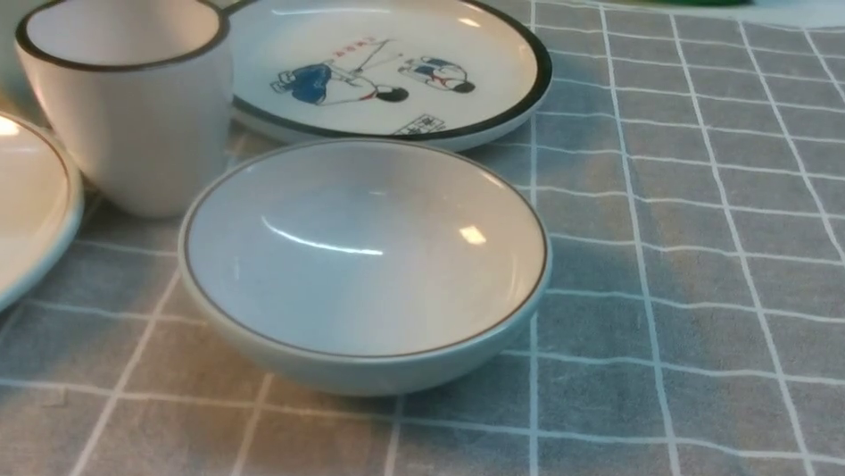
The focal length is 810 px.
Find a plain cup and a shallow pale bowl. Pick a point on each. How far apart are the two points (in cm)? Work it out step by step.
Plain cup: pixel (128, 119), depth ≈ 30.2 cm
Shallow pale bowl: pixel (366, 248), depth ≈ 33.0 cm
Difference across the image ≈ 9.4 cm
Depth difference = 33.0 - 30.2 = 2.8 cm
Straight-line distance = √(difference across the image² + depth difference²) = √(9.4² + 2.8²) = 9.8 cm
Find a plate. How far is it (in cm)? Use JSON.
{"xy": [406, 70], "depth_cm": 45.0}
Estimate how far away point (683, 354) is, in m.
0.316
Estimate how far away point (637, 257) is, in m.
0.357
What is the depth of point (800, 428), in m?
0.294
